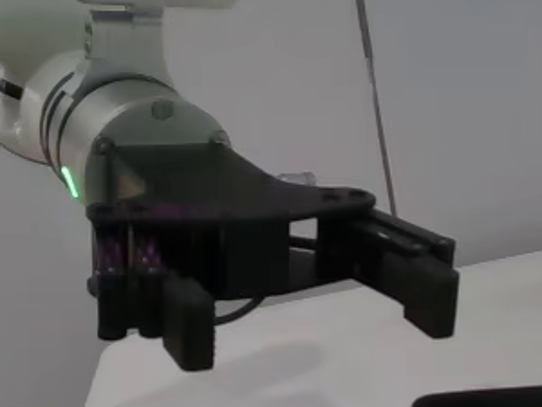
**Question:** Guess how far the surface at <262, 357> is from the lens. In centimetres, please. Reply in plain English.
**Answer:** In camera coordinates, the surface at <262, 357> has a depth of 69.0 centimetres.

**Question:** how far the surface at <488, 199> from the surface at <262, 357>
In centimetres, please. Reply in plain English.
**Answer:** The Euclidean distance from the surface at <488, 199> to the surface at <262, 357> measures 22.3 centimetres.

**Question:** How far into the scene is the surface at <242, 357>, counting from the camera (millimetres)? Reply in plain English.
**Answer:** From the viewpoint of this photo, the surface at <242, 357> is 696 millimetres away.

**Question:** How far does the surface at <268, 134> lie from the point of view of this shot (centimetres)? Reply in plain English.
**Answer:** Looking through the camera, the surface at <268, 134> is about 78.8 centimetres away.

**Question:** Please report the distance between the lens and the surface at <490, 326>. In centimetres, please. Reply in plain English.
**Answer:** The surface at <490, 326> appears at a camera distance of 66.5 centimetres.

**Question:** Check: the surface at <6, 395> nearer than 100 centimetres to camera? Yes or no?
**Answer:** yes

